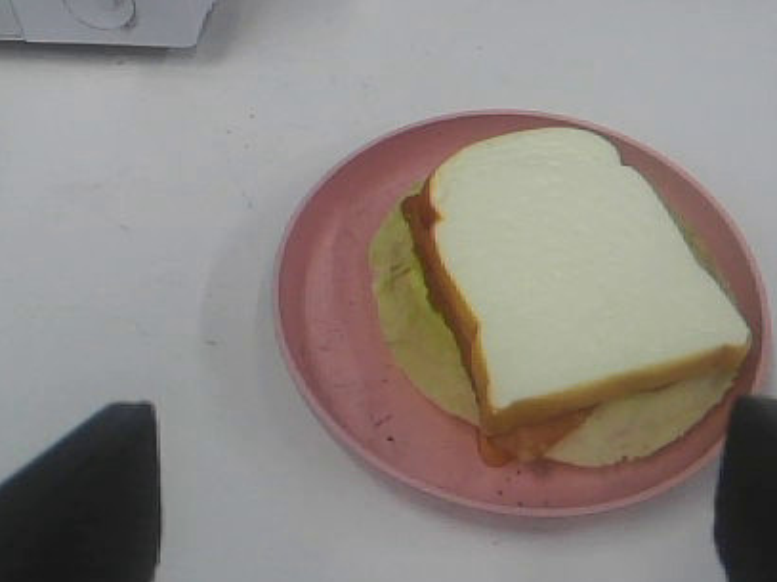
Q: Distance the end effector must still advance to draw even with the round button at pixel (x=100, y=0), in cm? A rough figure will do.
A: 40
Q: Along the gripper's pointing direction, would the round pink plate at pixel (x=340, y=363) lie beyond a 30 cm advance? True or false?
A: false
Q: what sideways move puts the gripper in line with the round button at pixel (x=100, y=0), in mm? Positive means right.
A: -166
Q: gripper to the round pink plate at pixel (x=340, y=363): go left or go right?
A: left
